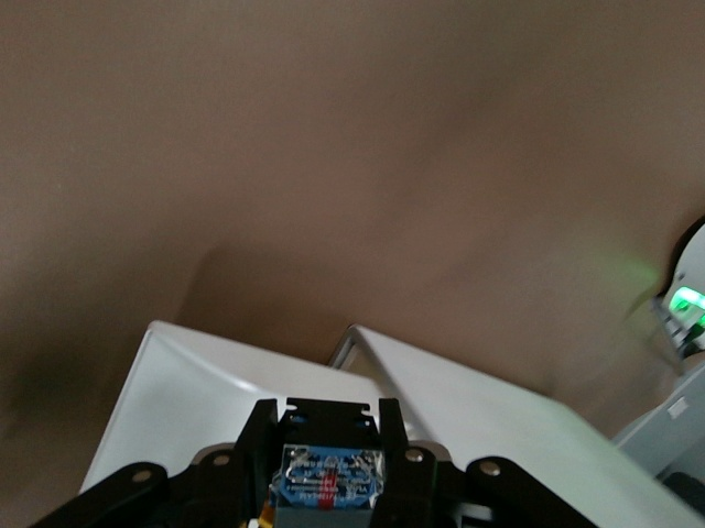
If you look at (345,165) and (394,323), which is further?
(394,323)

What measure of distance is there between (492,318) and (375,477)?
0.390m

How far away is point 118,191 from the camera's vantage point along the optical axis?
317mm

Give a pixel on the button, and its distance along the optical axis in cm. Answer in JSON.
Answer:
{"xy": [332, 476], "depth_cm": 13.5}

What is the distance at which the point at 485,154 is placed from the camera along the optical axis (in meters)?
0.408

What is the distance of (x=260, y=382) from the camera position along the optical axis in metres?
0.268

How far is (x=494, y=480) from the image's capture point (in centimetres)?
10.3

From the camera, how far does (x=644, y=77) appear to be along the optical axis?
43.6 centimetres

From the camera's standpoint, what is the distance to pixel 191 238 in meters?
0.348

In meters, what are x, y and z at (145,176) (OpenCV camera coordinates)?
(-0.158, -0.067, 0.319)

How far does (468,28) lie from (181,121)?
24.7 cm

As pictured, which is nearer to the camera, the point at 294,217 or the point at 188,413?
the point at 188,413

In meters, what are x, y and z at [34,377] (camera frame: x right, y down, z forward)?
(-0.265, 0.093, 0.348)

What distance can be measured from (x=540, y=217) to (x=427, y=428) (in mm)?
276

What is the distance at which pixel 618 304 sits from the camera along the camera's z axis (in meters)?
0.561

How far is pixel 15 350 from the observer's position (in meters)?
0.336

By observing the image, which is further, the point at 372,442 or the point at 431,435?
the point at 431,435

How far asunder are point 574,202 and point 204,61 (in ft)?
1.299
